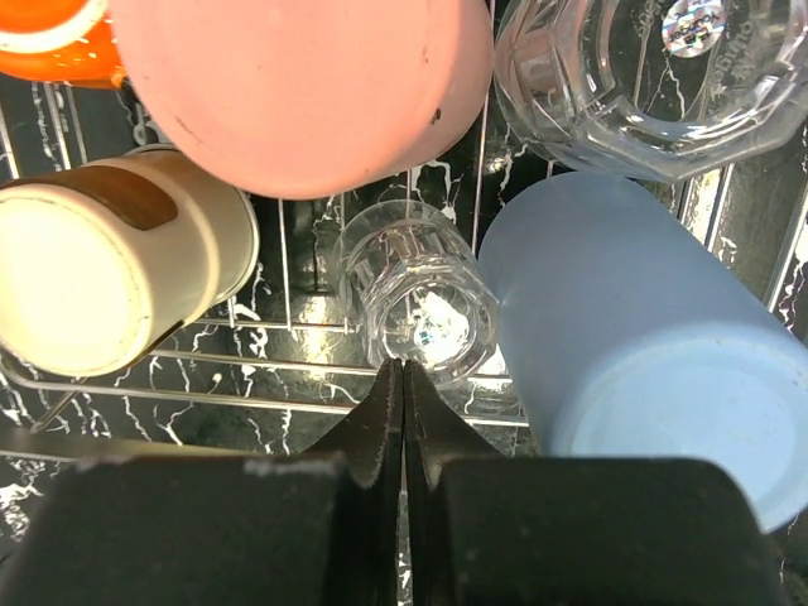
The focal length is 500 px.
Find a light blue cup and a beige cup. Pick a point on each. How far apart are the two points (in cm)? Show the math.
Light blue cup: at (640, 352), depth ≈ 9.8 cm
Beige cup: at (121, 246), depth ≈ 14.8 cm
Difference in the image plane ≈ 13.6 cm
Depth difference = 14.8 - 9.8 = 5.0 cm
Distance = √(difference in the image plane² + depth difference²) = √(13.6² + 5.0²) = 14.5 cm
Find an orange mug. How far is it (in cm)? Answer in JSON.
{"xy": [54, 41], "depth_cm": 12.4}
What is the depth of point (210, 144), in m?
0.089
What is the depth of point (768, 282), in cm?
24.5
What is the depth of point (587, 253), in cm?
13.7
